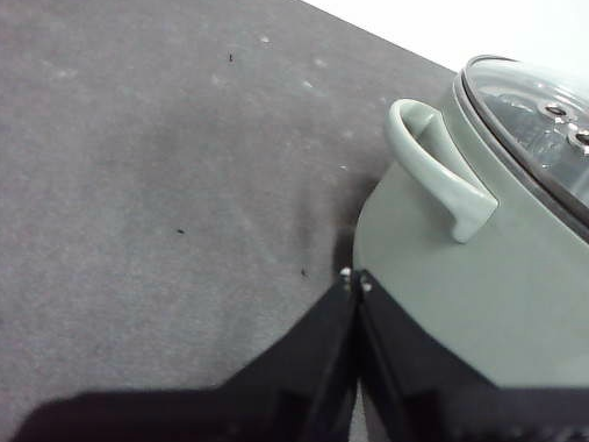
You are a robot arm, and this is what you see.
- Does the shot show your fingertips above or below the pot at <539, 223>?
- below
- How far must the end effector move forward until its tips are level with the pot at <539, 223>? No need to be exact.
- 0.07 metres
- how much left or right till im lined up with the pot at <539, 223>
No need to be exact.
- right: 0.07 metres
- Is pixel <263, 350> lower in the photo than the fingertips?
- yes
